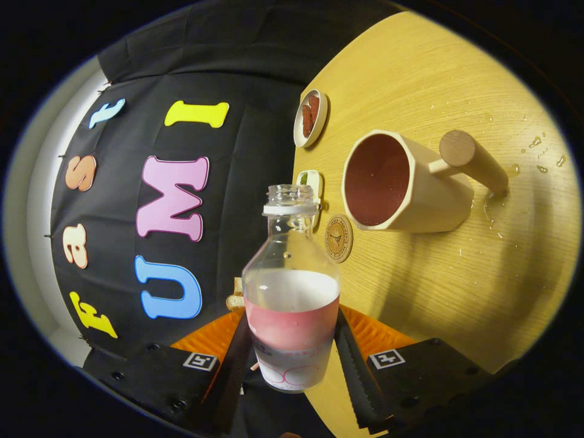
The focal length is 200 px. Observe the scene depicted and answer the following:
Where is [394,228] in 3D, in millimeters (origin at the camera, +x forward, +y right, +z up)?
(124, 70, -7)

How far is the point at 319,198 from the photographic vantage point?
474 mm

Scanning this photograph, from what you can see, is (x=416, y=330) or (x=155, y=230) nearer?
(x=416, y=330)

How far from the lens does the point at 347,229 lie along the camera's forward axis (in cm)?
35.1

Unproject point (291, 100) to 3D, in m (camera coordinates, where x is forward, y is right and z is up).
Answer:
(0.788, -0.004, 0.649)

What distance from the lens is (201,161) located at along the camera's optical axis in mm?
674

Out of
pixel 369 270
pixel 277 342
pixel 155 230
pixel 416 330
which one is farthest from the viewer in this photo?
pixel 155 230

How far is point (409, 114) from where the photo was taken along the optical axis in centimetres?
23.1

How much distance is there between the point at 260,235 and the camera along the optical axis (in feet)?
2.357

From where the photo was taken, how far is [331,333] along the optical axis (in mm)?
109

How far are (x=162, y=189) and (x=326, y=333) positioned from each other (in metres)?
0.761

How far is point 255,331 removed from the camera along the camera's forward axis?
10.5cm

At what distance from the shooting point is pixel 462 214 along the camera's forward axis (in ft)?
0.437

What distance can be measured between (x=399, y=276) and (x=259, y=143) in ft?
2.376

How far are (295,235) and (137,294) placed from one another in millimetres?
856

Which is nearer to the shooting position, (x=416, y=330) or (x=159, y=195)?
(x=416, y=330)

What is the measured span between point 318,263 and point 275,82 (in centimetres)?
106.0

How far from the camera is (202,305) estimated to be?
2.120ft

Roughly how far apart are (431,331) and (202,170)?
804 millimetres

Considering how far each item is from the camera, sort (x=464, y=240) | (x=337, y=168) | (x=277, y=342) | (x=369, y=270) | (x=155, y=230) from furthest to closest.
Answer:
(x=155, y=230)
(x=337, y=168)
(x=369, y=270)
(x=464, y=240)
(x=277, y=342)

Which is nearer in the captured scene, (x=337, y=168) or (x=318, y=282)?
(x=318, y=282)

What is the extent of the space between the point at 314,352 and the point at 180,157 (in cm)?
80.2

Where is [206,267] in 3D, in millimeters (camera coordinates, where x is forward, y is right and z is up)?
(662, -313, -200)
